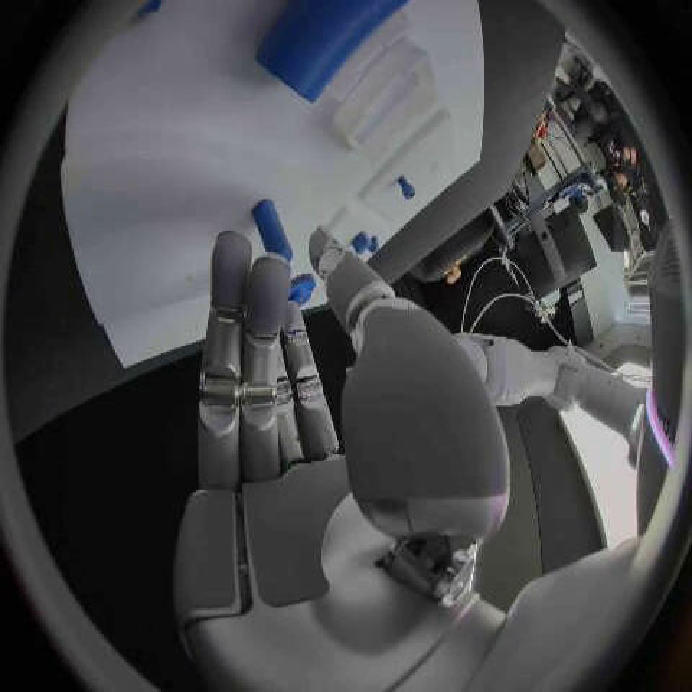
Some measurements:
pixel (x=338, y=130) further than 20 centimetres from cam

Nope.

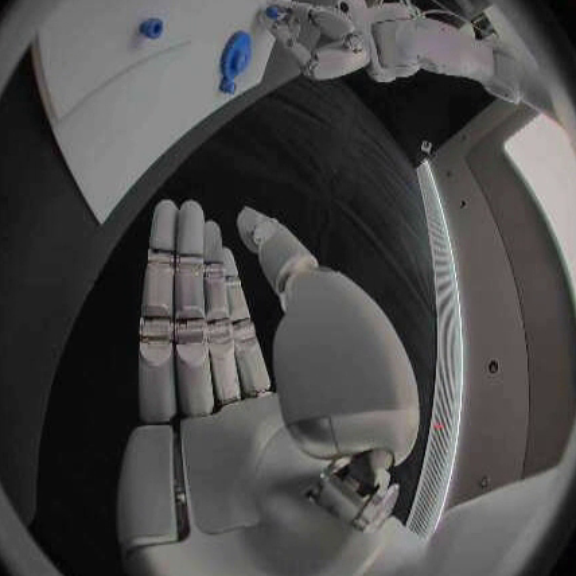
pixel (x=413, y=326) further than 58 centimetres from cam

Yep.

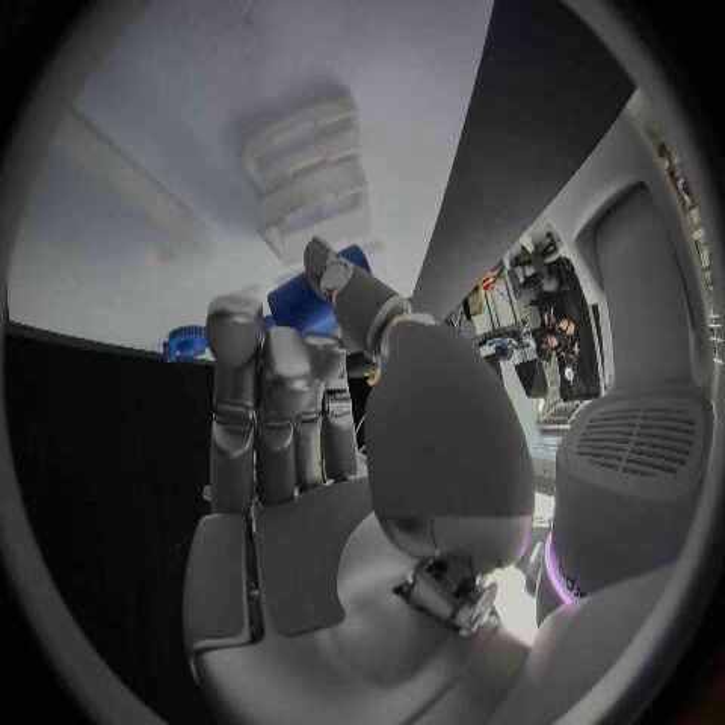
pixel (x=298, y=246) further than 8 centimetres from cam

Yep.

